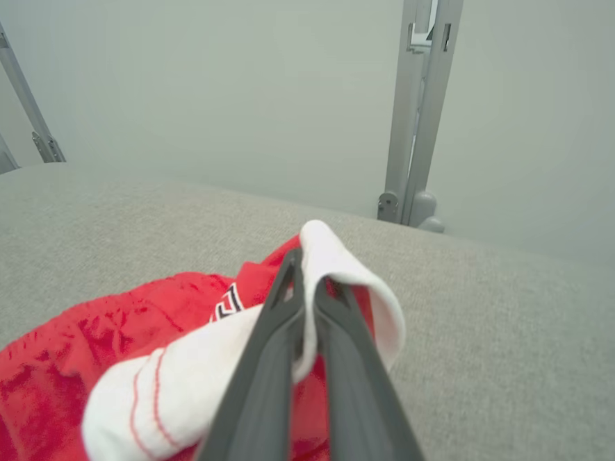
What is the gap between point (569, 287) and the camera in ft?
0.852

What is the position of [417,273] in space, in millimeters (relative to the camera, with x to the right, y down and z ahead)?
(86, 34, 273)

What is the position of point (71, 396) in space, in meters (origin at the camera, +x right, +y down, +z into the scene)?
(-0.107, 0.076, 0.150)

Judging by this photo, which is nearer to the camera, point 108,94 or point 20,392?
point 20,392

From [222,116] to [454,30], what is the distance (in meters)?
0.423

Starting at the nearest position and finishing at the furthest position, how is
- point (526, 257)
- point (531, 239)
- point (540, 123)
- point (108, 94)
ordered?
point (526, 257), point (540, 123), point (531, 239), point (108, 94)

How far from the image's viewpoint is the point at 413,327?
224 mm

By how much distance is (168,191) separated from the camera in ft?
1.311

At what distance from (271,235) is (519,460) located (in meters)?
0.230

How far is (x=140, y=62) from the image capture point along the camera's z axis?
677mm

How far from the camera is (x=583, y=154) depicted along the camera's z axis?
47.9 cm

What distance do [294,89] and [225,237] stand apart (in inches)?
14.58

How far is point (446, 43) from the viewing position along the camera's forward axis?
474 mm

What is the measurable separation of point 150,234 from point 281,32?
1.319 ft

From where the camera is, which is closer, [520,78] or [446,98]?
[520,78]

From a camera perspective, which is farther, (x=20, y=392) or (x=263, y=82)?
(x=263, y=82)

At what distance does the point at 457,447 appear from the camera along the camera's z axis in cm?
16.6

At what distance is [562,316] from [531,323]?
2.5 cm

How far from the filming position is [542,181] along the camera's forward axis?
1.710ft

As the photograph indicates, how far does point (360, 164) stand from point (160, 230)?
15.51 inches

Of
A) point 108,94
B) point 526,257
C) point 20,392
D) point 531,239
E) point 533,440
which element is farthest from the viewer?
point 108,94

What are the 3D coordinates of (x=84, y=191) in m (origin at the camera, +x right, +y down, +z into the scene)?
(-0.268, -0.047, 0.403)

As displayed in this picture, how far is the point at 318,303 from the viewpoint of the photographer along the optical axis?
0.079 metres
